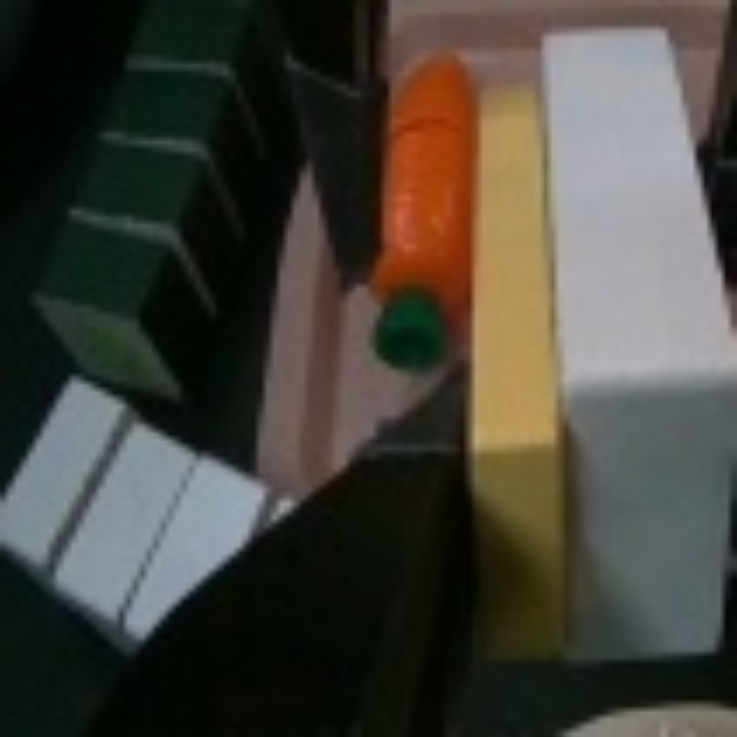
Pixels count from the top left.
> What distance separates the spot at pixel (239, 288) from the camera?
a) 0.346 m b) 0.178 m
a)
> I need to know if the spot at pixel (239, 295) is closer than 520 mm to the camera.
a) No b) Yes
b)
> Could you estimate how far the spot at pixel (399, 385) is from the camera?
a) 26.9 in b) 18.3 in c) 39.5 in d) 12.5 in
d)
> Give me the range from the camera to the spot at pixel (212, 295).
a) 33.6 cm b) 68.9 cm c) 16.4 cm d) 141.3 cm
a)
